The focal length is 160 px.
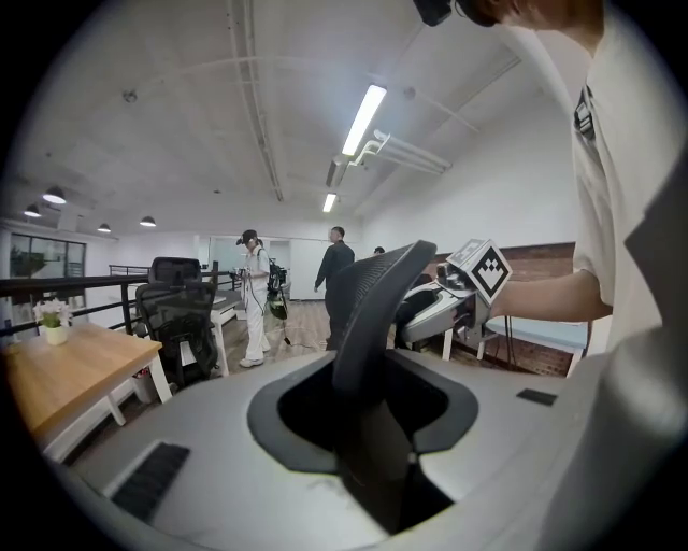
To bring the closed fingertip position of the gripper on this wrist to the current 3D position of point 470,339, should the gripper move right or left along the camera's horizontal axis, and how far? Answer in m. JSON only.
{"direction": "right", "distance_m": 0.171}

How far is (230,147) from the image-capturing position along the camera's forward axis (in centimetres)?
221.1

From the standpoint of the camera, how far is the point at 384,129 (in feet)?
6.26

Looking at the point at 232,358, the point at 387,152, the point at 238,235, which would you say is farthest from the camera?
the point at 238,235

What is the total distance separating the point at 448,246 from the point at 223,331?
12.329ft

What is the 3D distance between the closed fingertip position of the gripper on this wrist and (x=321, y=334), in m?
2.70

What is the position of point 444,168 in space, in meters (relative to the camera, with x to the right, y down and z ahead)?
(1.364, -1.540, 2.030)

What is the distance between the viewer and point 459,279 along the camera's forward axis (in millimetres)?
203

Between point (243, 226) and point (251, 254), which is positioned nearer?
point (251, 254)

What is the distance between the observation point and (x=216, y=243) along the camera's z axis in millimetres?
4226

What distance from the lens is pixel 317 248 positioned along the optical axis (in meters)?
5.03

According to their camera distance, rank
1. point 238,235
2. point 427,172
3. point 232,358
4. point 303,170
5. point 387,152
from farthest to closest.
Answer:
point 238,235 → point 303,170 → point 427,172 → point 387,152 → point 232,358

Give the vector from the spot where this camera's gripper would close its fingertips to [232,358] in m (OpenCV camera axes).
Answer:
(-1.451, 1.006, 1.382)

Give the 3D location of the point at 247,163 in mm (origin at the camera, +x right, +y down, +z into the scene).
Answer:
(-2366, -2358, 2791)

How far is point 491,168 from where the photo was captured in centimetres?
133.3

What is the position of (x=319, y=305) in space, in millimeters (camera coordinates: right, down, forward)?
(-996, 1018, 4476)

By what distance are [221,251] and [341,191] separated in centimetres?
426.8

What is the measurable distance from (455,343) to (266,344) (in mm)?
2628

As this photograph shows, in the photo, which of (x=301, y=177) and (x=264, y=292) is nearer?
(x=264, y=292)

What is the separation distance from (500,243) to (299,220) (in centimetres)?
500.1

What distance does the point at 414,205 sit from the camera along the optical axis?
112.32 inches

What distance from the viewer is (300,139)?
7.424ft

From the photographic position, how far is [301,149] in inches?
99.23

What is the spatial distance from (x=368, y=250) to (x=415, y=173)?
2.79 metres

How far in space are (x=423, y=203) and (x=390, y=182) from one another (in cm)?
105.5

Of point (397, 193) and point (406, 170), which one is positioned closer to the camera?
point (406, 170)

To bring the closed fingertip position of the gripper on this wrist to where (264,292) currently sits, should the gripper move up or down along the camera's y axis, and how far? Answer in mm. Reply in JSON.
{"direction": "down", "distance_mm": 220}
